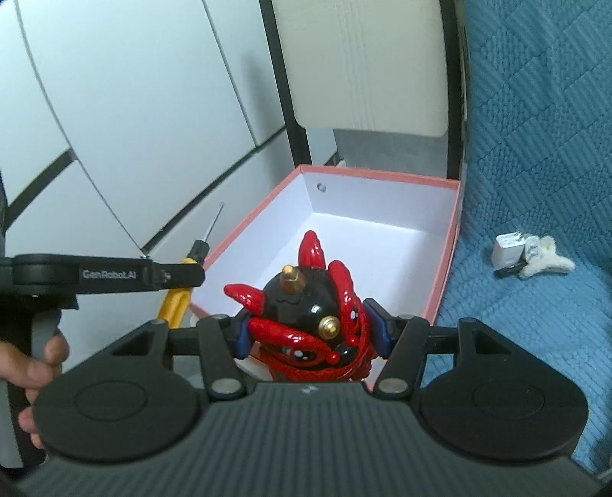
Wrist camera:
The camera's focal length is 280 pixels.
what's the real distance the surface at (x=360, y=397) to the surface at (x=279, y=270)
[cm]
46.9 cm

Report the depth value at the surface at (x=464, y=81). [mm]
317 mm

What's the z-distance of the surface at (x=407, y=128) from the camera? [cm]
41.6 cm

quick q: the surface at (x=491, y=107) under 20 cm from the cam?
no

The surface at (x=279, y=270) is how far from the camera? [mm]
516 mm

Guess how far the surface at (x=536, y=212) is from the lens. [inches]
13.8 in

